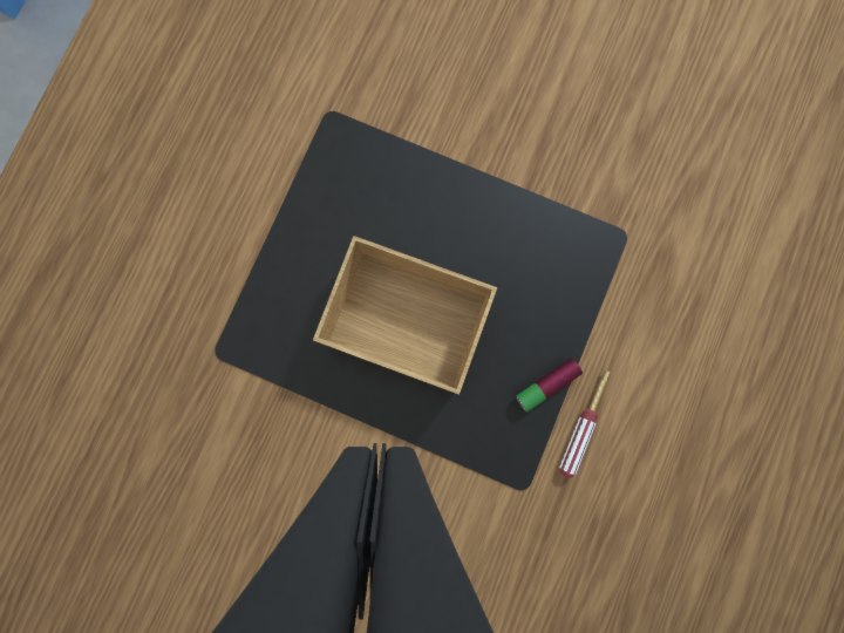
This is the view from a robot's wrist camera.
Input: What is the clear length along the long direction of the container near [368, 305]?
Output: Around 5.0 in.
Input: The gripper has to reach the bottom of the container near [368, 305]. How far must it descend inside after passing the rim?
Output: Around 2.1 in.
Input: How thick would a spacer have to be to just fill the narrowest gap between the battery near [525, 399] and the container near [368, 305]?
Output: Around 2.2 in.
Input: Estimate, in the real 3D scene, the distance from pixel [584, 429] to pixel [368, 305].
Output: Around 9.3 in.
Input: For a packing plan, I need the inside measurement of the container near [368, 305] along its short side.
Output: Around 3.6 in.
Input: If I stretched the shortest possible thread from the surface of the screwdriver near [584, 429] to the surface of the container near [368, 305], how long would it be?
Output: Around 4.7 in.
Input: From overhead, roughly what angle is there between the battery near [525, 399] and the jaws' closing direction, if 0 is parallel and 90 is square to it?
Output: Around 35°.
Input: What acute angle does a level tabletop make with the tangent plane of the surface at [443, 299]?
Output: Around 0°.
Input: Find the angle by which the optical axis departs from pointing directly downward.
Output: Around 6°.
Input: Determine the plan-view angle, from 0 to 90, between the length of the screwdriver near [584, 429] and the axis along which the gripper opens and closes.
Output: Around 67°.
